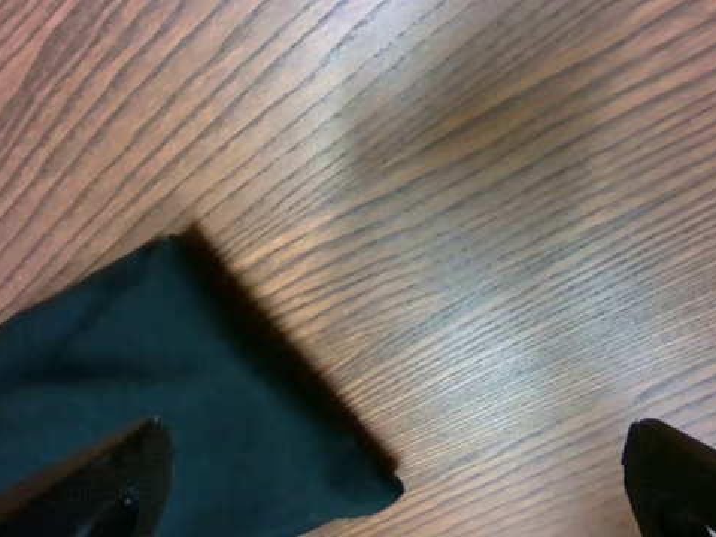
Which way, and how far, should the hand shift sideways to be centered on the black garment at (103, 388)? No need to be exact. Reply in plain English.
About 167 millimeters to the left, I think.
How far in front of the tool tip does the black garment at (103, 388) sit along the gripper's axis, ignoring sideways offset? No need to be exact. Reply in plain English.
Around 145 millimeters forward.
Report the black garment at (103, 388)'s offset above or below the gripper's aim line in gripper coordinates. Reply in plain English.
Go 104 millimeters down.
